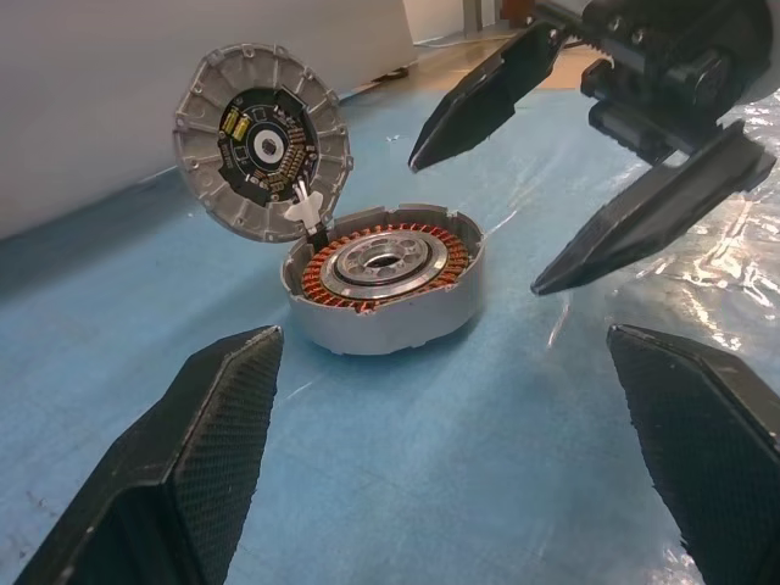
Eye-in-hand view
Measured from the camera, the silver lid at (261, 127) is 0.23 meters away.
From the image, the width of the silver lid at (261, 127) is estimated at 0.09 meters.
